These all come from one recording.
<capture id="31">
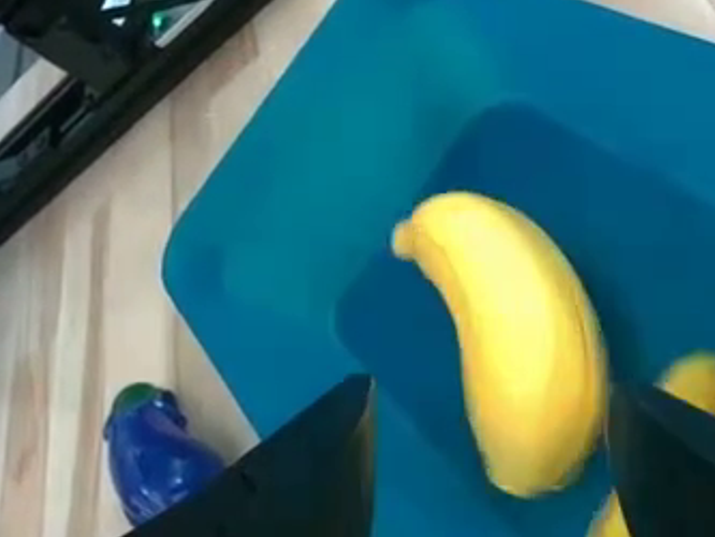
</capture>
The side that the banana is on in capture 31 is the right.
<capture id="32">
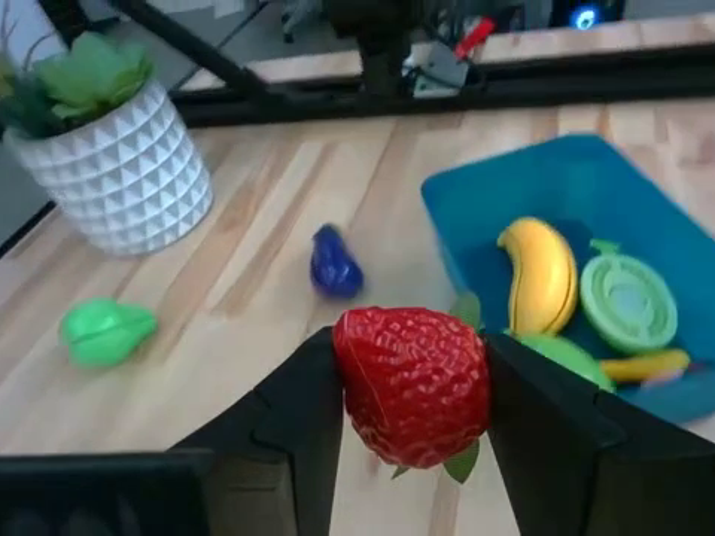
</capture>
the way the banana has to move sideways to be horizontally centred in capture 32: left.
